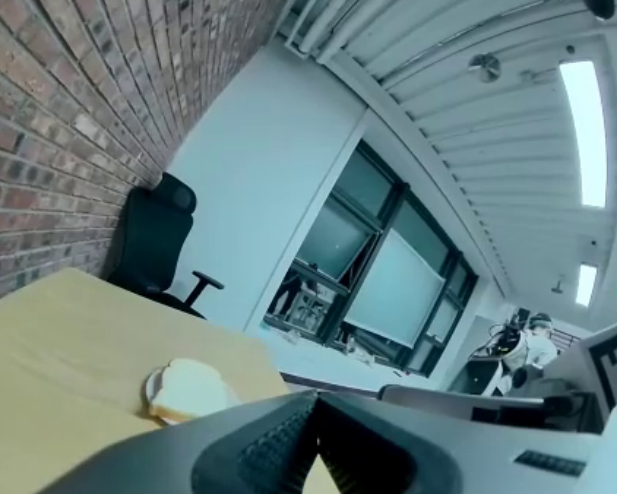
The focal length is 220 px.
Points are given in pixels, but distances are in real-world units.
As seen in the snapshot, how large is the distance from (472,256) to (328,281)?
2.74 m

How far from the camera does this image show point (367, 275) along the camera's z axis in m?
2.57

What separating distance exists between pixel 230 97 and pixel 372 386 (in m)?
3.45

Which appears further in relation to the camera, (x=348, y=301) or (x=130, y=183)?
(x=348, y=301)

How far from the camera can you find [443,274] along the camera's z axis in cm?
329.6

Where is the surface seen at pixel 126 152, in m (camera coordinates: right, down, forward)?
(-0.765, -0.425, 0.773)

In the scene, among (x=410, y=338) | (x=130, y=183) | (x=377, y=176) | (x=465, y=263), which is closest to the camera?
(x=130, y=183)

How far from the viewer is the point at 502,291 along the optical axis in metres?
3.69

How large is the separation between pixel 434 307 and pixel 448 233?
1.21 metres

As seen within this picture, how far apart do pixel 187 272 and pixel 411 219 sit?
2727 mm

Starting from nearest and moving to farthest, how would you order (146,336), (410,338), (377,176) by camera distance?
(146,336)
(377,176)
(410,338)

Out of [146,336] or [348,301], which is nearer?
[146,336]

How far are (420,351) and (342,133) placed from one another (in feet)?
11.10

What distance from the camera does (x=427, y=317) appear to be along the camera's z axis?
3.14 m

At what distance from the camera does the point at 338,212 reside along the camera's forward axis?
7.977 feet

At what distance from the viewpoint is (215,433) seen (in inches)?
2.24

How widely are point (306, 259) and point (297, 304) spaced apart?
504 mm

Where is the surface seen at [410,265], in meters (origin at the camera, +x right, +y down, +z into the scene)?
(1.396, 0.227, 2.862)

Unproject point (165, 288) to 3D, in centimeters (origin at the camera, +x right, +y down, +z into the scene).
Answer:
(-97.0, 25.8, 133.8)

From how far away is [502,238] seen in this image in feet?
9.08

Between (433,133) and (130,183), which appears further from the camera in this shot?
(433,133)

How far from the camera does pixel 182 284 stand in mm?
1504

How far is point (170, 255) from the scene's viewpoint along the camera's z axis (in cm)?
131.4
